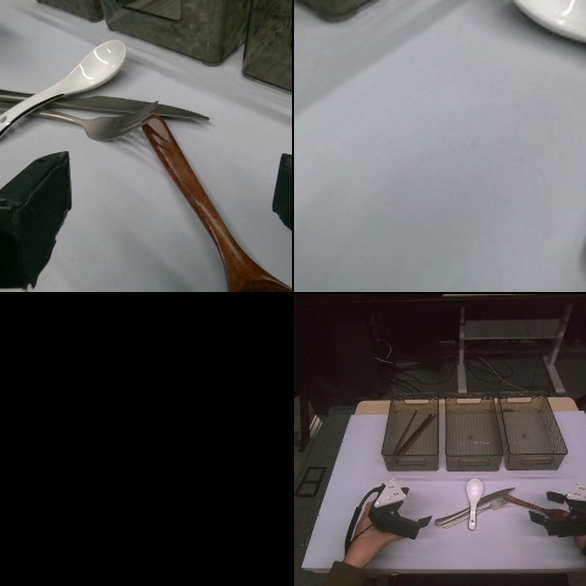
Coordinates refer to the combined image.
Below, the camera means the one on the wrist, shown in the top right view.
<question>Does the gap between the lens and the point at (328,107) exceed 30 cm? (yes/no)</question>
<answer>no</answer>
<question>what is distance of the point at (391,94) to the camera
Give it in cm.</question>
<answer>approx. 19.5 cm</answer>
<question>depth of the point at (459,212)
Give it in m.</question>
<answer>approx. 0.161 m</answer>
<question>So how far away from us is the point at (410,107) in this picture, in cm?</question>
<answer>approx. 19.1 cm</answer>
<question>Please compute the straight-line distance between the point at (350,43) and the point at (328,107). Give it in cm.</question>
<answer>approx. 4.0 cm</answer>
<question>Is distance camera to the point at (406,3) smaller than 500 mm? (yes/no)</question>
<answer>yes</answer>
